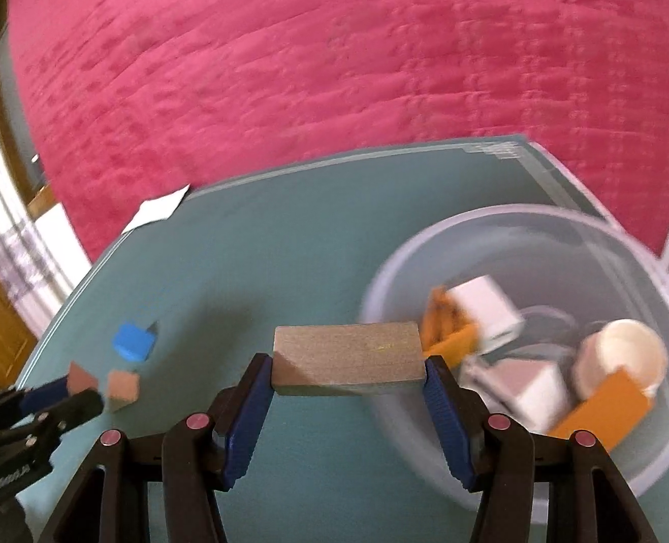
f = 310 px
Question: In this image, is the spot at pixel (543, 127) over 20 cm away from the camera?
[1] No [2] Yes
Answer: [2]

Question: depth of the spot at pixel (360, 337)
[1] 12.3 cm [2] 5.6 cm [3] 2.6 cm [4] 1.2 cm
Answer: [1]

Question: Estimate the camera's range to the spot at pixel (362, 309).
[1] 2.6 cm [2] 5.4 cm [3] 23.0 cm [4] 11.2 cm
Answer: [3]

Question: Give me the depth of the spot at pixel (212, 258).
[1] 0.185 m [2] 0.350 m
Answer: [2]

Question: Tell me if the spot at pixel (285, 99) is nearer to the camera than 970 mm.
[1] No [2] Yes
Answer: [2]

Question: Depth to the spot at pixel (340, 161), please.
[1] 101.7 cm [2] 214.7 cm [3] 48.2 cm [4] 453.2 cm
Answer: [3]

